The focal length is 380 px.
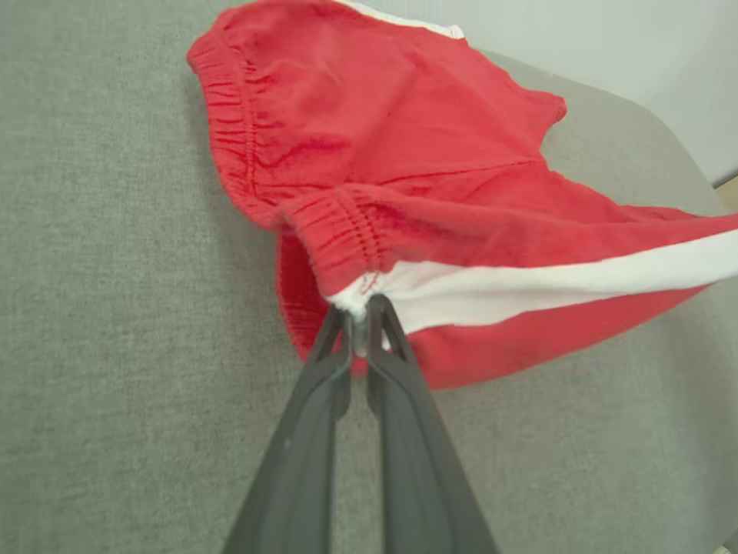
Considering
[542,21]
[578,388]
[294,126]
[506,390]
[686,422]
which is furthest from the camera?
[542,21]

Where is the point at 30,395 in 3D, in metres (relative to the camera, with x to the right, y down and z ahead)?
(-0.102, 0.036, 0.106)

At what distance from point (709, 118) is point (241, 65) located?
1.114 m

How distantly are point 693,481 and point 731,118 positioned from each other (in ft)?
3.363

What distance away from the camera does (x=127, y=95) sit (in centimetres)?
15.8

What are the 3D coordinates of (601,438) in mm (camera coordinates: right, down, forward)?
(125, 88, 206)

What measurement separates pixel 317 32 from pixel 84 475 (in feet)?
0.770

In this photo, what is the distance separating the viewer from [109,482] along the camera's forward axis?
0.107 metres

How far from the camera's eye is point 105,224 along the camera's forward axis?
132 millimetres

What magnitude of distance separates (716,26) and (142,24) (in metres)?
0.872

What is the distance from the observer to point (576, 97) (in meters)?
0.399

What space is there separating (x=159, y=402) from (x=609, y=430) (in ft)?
0.737

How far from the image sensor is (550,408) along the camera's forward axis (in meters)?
0.194

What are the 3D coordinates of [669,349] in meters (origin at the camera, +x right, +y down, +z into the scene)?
(0.210, 0.051, 0.265)

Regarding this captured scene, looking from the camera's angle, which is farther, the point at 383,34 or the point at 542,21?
the point at 542,21

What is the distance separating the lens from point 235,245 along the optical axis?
149 mm

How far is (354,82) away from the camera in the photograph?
0.205 m

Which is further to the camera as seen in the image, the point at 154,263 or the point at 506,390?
the point at 506,390

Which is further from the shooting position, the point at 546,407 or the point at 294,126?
the point at 546,407

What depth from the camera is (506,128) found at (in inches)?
10.25

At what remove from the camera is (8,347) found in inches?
4.21

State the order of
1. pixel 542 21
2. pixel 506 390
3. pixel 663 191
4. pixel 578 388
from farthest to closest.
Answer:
pixel 542 21
pixel 663 191
pixel 578 388
pixel 506 390
